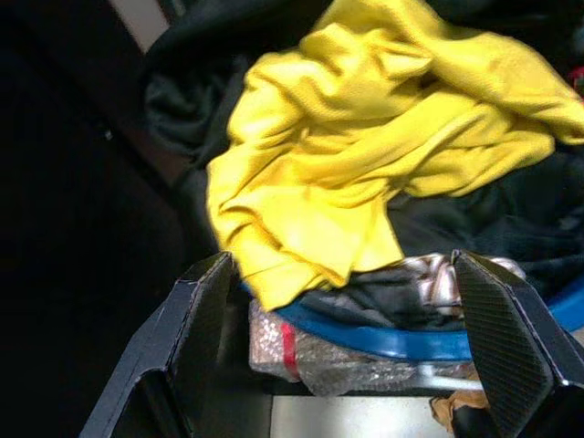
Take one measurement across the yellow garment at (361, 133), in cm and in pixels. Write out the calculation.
True size ≈ 19.5 cm
Endpoints: (214, 228), (510, 39)
Size in the image = √((510 - 214)² + (228 - 39)²) = 351 px
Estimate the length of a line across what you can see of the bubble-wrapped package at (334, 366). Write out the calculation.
True size ≈ 19.9 cm
Endpoints: (250, 334), (397, 390)
Size in the image = √((397 - 250)² + (390 - 334)²) = 157 px
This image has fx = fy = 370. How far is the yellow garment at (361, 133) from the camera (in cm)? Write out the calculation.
Distance = focal length · true size / size in the image = 370 · 19.5 / 351 = 20.6 cm
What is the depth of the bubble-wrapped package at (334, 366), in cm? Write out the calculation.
Distance = focal length · true size / size in the image = 370 · 19.9 / 157 = 46.9 cm
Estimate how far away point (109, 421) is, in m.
0.062
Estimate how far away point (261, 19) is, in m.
0.189
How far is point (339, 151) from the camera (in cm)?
23.0
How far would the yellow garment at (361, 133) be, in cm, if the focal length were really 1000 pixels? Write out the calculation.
Distance = focal length · true size / size in the image = 1000 · 19.5 / 351 = 55.6 cm
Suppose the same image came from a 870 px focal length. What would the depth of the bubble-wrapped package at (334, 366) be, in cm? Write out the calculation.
Distance = focal length · true size / size in the image = 870 · 19.9 / 157 = 110.3 cm
